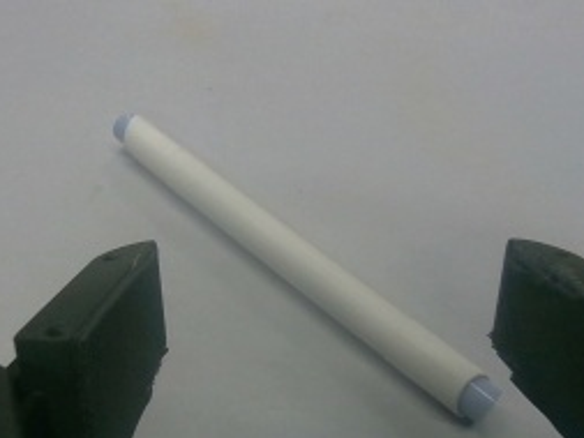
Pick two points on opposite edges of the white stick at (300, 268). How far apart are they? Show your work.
Actual size ≈ 1.2 cm
Edges: (290, 282), (315, 250)
Apparent size = √((315 − 290)² + (282 − 250)²) = 41 px
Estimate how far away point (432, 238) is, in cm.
15.8
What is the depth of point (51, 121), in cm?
18.5
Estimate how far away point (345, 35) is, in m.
0.216
